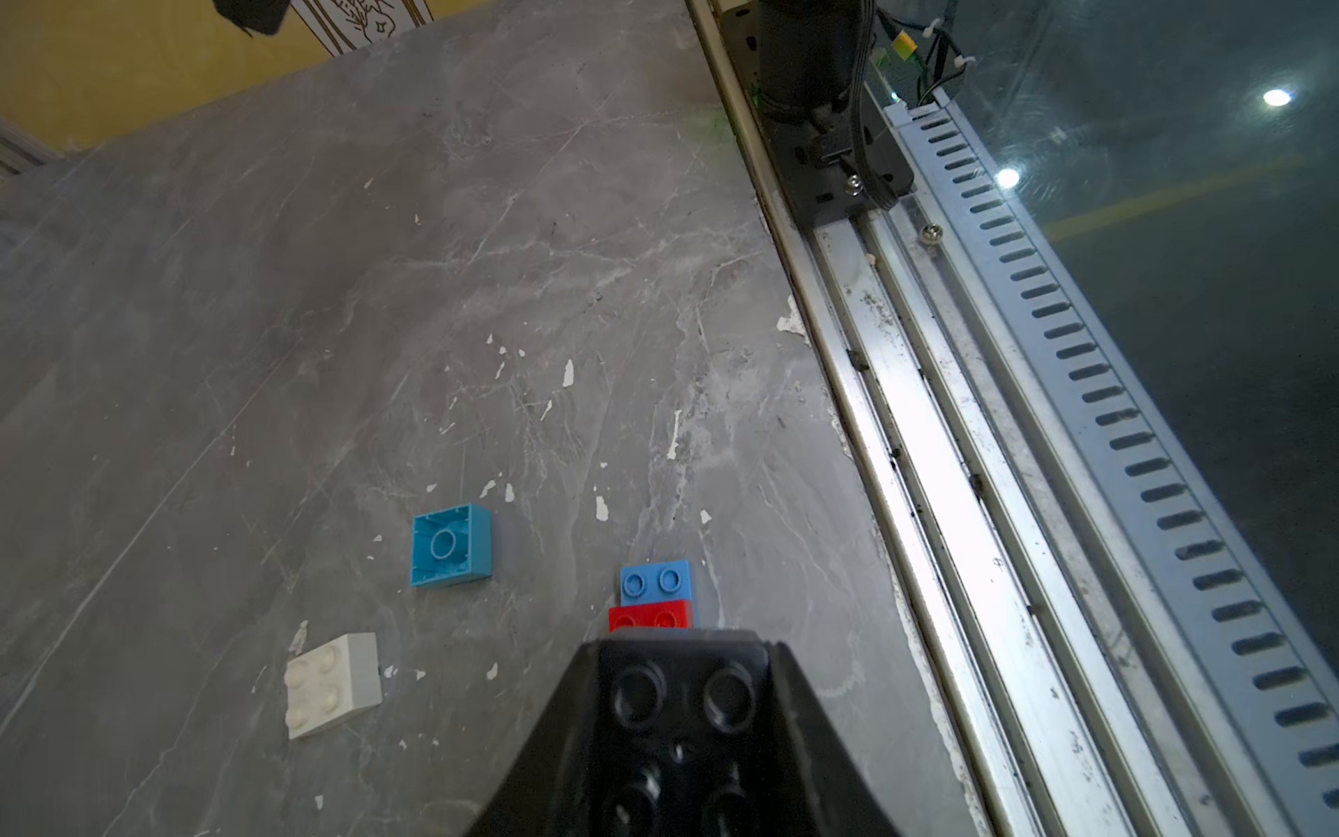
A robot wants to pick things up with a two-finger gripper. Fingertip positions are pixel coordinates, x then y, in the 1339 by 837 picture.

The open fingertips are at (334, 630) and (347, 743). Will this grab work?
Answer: Yes

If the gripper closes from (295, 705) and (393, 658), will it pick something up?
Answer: Yes

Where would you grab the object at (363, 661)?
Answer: [[302, 762], [386, 610]]

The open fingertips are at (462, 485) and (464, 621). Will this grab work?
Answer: Yes

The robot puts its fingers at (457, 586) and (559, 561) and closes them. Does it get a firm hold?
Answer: No

